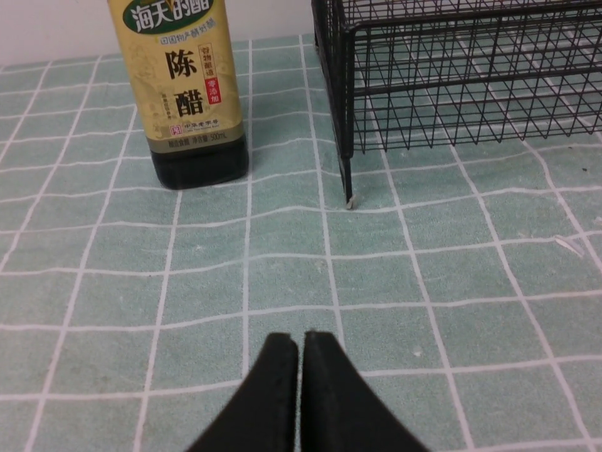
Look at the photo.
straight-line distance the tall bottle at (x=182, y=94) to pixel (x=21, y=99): 231 millimeters.
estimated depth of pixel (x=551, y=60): 481 millimeters.
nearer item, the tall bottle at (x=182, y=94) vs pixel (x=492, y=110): The tall bottle at (x=182, y=94).
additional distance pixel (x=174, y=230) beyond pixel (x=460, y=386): 93 millimeters.
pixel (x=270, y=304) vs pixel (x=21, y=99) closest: Pixel (x=270, y=304).
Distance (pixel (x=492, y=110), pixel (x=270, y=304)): 243 millimeters.
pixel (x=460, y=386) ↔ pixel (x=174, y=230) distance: 193 millimeters.
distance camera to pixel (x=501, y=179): 374 millimeters.
